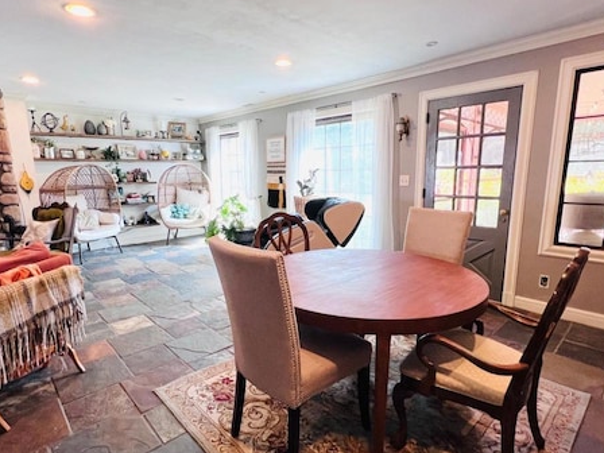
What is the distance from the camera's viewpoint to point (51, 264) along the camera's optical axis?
83.8 inches

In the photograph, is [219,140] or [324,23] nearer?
[324,23]

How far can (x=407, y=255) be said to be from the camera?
229 cm

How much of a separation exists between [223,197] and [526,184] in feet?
16.5

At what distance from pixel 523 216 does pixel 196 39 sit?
121 inches

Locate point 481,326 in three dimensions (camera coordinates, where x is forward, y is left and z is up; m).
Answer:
(2.00, -1.03, -0.58)

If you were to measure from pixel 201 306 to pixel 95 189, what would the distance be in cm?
365

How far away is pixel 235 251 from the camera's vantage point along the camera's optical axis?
1.28 metres

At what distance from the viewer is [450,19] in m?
2.50

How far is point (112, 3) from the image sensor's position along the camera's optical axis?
7.12 feet

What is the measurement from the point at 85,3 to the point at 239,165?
13.5 feet

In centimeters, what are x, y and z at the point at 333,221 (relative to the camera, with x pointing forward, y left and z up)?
(344, -30, 4)

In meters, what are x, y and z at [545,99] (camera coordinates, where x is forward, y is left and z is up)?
(2.86, -1.94, 1.01)

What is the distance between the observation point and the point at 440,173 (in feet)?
11.7

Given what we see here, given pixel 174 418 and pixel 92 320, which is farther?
pixel 92 320

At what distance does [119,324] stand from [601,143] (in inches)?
161

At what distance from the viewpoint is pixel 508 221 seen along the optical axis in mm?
3158

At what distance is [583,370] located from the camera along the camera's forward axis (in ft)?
7.27

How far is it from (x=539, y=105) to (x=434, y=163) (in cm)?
97

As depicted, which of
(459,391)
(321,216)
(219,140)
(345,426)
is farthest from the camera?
(219,140)

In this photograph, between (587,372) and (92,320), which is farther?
(92,320)

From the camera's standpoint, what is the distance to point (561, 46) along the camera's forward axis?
2757 mm

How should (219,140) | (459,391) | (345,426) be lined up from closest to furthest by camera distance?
(459,391) < (345,426) < (219,140)
